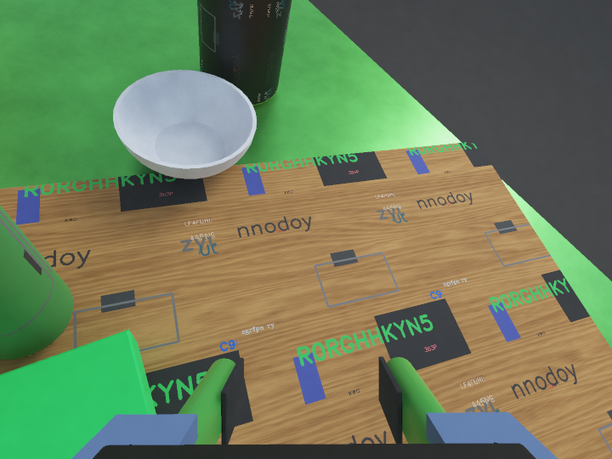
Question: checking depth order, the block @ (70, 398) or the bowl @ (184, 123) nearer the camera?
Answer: The block is closest.

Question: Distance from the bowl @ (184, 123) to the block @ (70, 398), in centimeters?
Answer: That's roughly 22.2 centimeters.

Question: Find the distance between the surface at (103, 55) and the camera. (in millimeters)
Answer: Roughly 360 millimeters from the viewpoint.

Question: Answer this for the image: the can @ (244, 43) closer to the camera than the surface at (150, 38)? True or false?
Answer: True

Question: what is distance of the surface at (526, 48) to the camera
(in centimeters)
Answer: Around 236.8 centimeters.

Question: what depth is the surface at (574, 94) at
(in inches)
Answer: Roughly 86.7 inches from the viewpoint.

